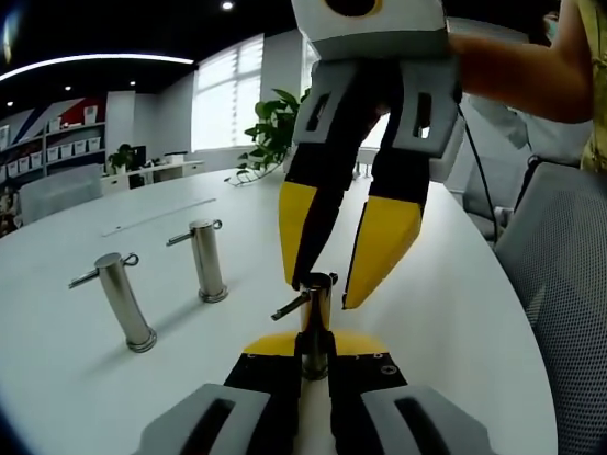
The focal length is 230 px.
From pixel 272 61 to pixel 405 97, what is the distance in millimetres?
3324

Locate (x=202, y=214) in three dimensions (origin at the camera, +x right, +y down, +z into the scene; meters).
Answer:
(-0.193, -0.026, 0.414)

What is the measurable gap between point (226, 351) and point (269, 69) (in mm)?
3360

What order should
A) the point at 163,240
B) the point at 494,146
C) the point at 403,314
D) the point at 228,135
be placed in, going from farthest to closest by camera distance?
the point at 228,135
the point at 494,146
the point at 163,240
the point at 403,314

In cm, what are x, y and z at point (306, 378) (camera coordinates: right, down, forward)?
(0.1, 8.4, 10.9)

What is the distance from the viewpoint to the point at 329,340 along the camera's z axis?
0.096 metres

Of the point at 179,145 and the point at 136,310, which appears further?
the point at 179,145

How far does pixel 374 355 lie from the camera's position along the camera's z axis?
0.078m

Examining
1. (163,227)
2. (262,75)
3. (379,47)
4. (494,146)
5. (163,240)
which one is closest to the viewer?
(379,47)

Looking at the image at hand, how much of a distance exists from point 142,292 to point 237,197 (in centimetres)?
40.2

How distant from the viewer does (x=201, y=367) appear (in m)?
0.110

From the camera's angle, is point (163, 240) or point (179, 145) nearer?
point (163, 240)

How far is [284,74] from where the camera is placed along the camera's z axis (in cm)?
250.5

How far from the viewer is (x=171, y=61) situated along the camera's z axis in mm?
3228

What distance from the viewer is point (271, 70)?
2.591 m

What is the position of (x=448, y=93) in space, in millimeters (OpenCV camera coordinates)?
(64, -61, 76)

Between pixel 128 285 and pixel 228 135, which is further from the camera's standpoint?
pixel 228 135

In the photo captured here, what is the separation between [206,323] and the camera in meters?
0.147

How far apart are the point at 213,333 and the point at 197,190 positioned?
62.3 cm

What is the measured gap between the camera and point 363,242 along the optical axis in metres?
0.086

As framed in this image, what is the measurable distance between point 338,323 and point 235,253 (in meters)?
0.154

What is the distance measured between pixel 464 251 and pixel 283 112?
777 millimetres

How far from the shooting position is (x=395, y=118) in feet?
0.297
